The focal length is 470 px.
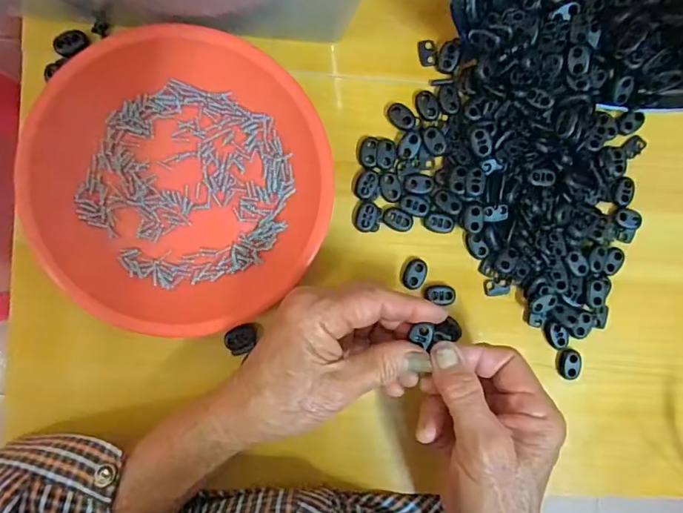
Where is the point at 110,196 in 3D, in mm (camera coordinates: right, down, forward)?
(-158, -41, 324)

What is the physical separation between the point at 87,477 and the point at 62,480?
0.56 inches

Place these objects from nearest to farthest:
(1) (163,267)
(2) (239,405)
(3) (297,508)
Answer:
(2) (239,405)
(3) (297,508)
(1) (163,267)

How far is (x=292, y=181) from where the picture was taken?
327mm

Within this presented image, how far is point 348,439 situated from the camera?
13.44 inches

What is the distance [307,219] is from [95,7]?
20.1 centimetres

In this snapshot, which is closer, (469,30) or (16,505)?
(16,505)

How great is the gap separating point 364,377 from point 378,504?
12.5 centimetres

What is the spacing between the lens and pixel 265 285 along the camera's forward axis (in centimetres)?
31.7

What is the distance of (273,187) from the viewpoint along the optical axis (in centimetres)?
33.1

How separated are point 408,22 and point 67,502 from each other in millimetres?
381

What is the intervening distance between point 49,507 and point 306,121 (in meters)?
0.27

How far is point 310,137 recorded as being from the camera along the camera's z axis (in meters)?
0.31

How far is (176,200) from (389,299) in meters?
0.16

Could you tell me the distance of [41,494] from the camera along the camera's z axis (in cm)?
27.1

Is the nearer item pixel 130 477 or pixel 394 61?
pixel 130 477

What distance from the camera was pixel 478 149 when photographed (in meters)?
0.33

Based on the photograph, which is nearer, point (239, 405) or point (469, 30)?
point (239, 405)

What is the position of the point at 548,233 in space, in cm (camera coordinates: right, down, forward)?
(14.6, -1.6, 33.4)

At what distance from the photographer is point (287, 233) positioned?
0.33m

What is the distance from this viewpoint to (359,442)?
0.34 m

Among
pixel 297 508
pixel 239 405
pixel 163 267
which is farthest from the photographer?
pixel 163 267

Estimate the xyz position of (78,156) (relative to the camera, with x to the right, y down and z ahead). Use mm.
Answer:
(-174, -67, 314)
